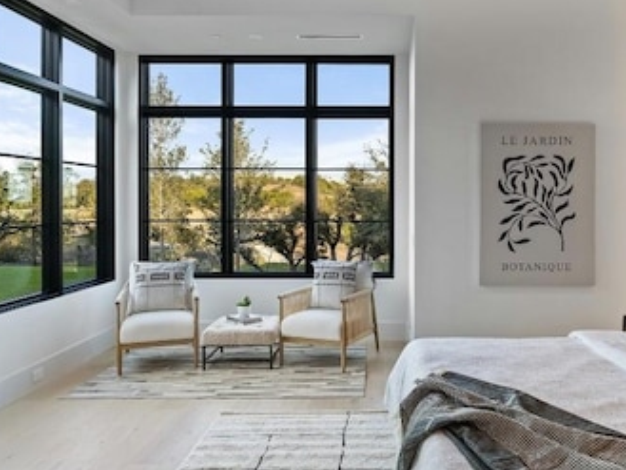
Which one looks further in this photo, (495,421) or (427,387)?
(427,387)

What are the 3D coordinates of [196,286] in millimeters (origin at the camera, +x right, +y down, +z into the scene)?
(-1133, 507, 6862)

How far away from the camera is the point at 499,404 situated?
228cm

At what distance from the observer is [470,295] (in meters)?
5.44

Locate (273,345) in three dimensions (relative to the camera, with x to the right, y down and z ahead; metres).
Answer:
(-0.31, 0.91, 5.63)

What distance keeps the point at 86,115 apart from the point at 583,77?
4389 mm

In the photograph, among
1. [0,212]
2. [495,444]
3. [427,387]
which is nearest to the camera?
[495,444]

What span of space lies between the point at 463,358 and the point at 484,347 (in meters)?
0.27

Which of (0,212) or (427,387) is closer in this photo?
(427,387)

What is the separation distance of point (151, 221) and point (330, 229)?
1.84 m

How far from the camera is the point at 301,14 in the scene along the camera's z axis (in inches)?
216

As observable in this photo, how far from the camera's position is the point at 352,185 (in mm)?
6805

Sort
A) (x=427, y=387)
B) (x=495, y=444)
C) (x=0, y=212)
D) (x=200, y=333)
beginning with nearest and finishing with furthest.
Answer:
(x=495, y=444) < (x=427, y=387) < (x=0, y=212) < (x=200, y=333)

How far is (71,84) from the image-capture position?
5.96 meters

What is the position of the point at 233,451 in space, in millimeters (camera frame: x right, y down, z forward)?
(-410, 1151, 3663)

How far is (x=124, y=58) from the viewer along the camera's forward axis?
270 inches

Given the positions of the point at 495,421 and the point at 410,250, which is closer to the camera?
the point at 495,421

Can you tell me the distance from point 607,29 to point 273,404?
3.95 meters

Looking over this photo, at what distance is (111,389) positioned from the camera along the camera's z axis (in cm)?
508

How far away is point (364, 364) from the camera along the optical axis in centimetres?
566

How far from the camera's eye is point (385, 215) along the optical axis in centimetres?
676

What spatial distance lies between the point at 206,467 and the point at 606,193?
12.3 feet

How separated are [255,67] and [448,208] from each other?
2676mm
